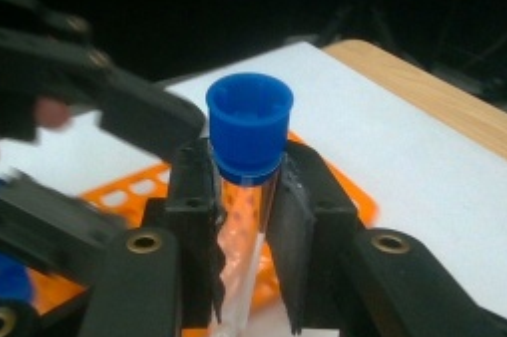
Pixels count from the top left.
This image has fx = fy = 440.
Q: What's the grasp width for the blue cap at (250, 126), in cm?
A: I'd estimate 1.2 centimeters.
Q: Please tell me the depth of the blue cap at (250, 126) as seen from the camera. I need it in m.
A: Somewhere near 0.066 meters.
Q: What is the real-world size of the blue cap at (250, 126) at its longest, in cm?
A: I'd guess 2.0 centimeters.
